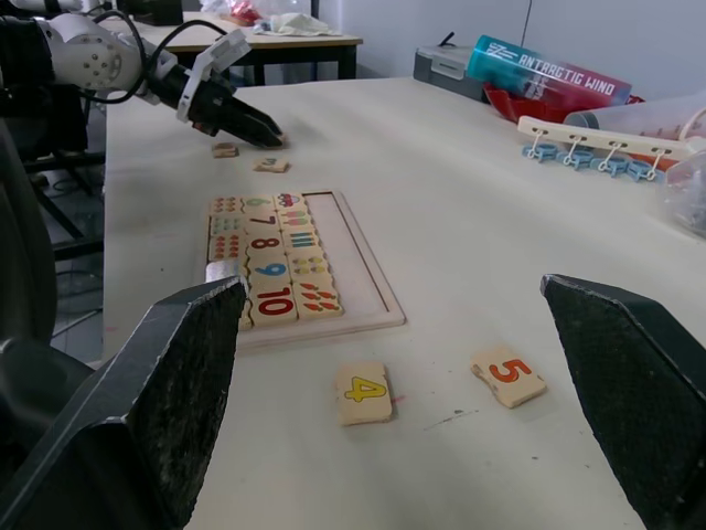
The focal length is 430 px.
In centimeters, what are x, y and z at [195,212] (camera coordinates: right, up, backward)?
(-13.8, 4.5, -38.0)

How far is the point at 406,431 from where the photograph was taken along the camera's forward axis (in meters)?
0.203

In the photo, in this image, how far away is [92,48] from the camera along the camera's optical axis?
1.377 ft

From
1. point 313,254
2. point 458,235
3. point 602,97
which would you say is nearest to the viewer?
point 313,254

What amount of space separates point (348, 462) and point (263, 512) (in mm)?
41

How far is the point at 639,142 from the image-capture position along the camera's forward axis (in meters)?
0.455

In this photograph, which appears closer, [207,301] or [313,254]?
[207,301]

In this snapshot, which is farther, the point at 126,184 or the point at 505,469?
the point at 126,184

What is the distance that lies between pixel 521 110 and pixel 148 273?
1.784 ft

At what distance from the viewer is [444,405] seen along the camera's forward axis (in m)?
0.216

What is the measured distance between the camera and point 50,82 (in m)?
0.416

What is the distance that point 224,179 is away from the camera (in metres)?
0.441

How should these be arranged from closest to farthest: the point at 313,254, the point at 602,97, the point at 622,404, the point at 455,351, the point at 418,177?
the point at 622,404 → the point at 455,351 → the point at 313,254 → the point at 418,177 → the point at 602,97

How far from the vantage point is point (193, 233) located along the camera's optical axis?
0.350 meters

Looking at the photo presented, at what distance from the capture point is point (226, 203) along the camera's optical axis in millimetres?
388

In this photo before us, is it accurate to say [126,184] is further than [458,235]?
Yes

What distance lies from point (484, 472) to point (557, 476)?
3.2 centimetres

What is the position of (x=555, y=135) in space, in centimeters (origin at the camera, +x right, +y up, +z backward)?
(23.7, 14.9, -49.4)

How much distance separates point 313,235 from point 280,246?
0.099ft

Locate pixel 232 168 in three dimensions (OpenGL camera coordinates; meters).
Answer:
(-0.130, 0.103, -0.466)

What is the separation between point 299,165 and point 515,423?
354 millimetres

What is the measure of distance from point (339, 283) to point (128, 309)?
5.36 inches

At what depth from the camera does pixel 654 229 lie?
37.5 cm
